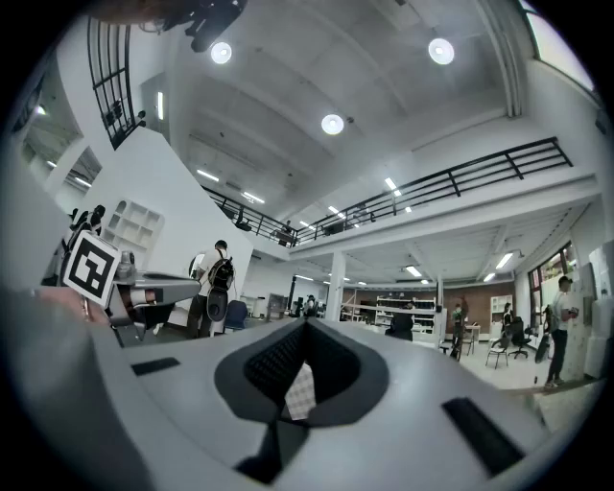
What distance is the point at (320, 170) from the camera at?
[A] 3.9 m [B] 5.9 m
B
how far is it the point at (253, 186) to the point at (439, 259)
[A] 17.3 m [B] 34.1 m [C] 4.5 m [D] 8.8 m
D
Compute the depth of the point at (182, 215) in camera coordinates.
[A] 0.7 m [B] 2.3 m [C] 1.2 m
B
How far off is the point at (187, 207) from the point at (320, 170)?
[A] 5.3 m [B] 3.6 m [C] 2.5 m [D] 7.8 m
A
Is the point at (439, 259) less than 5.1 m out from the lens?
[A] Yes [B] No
A
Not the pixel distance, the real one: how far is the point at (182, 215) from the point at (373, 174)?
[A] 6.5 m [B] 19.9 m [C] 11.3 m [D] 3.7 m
A
